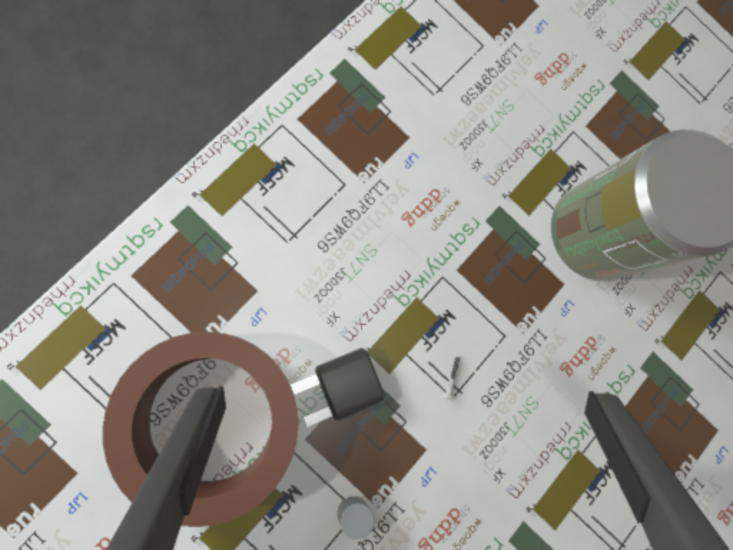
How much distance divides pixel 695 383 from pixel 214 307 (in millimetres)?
349

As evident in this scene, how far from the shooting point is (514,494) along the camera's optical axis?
394 millimetres

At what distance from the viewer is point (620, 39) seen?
461 mm

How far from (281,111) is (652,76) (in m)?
0.29

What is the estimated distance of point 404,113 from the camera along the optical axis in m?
0.42

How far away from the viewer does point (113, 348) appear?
368 mm

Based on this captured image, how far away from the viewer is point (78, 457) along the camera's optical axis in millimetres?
356

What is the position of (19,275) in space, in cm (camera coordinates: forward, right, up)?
(118.2, -70.5, -0.1)

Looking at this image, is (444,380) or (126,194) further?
(126,194)

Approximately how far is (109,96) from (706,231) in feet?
4.12

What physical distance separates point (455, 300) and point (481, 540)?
0.527 feet

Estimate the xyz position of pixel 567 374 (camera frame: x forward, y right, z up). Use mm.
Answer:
(413, 143, -71)

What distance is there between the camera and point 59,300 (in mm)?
368

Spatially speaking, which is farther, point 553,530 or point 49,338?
point 553,530

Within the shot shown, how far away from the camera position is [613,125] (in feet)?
1.47

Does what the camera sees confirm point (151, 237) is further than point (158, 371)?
Yes

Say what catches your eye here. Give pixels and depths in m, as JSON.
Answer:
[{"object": "can", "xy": [649, 209], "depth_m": 0.319}, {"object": "bolt", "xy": [451, 380], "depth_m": 0.394}, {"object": "charger", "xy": [344, 387], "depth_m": 0.368}, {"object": "cylinder", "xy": [355, 517], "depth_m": 0.355}]

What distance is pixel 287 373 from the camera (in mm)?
383
